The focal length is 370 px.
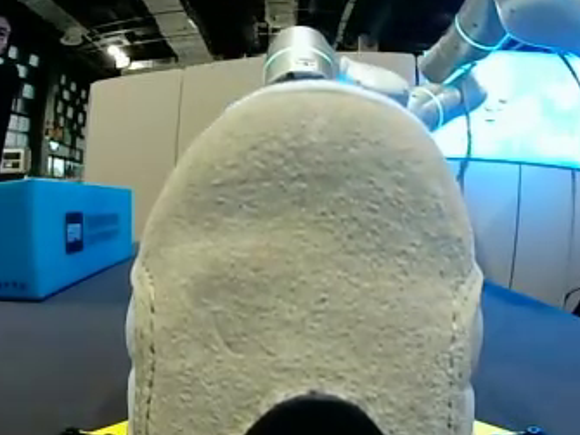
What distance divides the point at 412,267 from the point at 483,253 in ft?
8.249

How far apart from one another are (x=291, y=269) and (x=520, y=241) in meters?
2.635

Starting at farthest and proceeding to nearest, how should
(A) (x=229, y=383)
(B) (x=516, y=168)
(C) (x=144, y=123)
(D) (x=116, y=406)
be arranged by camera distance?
(C) (x=144, y=123) → (B) (x=516, y=168) → (D) (x=116, y=406) → (A) (x=229, y=383)

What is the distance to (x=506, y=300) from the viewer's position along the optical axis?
411 millimetres

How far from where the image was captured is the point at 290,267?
67mm

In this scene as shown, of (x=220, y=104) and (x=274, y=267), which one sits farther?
(x=220, y=104)

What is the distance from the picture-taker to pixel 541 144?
1.562 metres

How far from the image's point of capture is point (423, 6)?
12.692ft

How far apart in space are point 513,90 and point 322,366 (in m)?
2.106

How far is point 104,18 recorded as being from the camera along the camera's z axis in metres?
4.466

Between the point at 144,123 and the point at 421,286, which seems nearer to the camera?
the point at 421,286

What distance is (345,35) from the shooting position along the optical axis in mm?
5127

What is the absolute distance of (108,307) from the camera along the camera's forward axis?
34.4 centimetres

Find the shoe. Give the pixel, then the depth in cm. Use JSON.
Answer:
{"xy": [300, 266], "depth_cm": 6.7}

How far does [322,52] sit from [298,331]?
45.3 cm

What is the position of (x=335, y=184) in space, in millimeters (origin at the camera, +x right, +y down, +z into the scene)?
(9, -6, 70)

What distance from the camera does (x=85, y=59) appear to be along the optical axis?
5.361 metres

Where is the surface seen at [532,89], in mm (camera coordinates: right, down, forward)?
(1273, -746, 1574)
